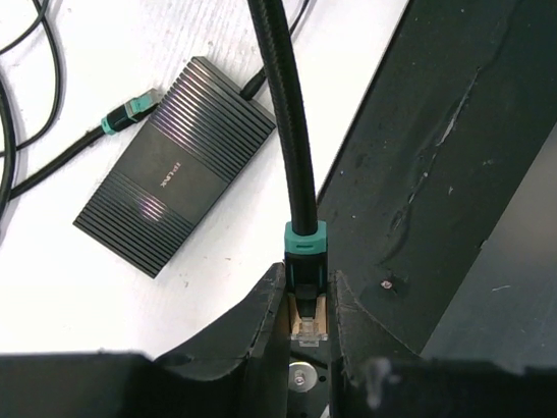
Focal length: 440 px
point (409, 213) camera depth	323 mm
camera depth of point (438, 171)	313 mm
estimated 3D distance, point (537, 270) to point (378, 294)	130 mm
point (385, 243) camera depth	331 mm
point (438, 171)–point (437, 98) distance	52 mm
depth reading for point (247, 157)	293 mm
